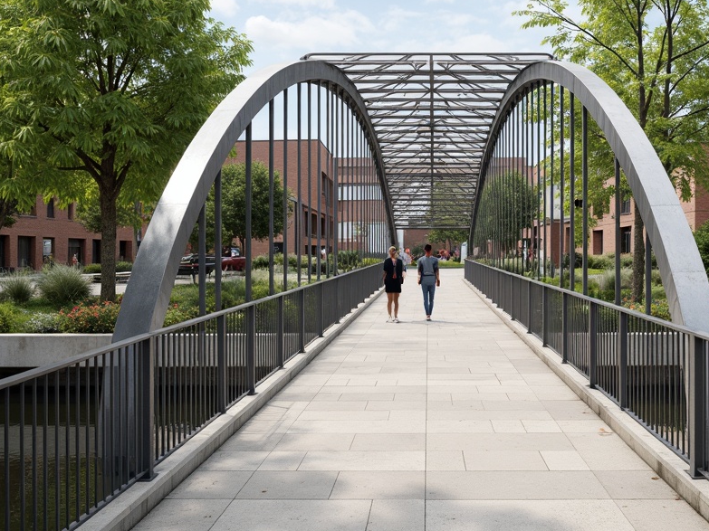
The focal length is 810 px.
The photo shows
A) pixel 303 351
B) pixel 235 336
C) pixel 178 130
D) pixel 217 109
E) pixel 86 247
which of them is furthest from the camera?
pixel 86 247

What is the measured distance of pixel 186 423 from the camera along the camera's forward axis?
6.18m

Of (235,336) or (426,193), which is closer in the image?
(235,336)

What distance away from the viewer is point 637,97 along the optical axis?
15.2 metres

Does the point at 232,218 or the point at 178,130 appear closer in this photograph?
the point at 178,130

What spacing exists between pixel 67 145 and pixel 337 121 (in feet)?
27.3

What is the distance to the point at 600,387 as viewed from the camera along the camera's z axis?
8183 mm

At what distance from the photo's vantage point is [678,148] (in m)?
14.1

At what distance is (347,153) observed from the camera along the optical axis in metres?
23.9

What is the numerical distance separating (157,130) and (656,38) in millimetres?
9962

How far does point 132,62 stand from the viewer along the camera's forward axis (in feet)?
52.7

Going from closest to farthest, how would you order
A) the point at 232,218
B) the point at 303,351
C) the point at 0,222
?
the point at 303,351
the point at 0,222
the point at 232,218

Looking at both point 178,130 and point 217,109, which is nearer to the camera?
point 217,109

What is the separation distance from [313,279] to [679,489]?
908 inches

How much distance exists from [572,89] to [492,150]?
19.3 metres

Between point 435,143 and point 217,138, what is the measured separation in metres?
29.9

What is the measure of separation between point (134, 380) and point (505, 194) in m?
22.4

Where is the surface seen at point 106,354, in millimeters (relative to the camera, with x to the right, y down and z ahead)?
(-1447, 514, 4902)

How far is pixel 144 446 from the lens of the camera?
5.24 metres

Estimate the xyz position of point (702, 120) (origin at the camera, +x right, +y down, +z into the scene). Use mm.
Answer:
(6714, -2790, 15090)

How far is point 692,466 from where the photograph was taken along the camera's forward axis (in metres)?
4.99

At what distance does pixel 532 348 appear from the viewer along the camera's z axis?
12064mm

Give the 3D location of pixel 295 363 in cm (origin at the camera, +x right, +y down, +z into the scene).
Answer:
(-73, 122, 1030)
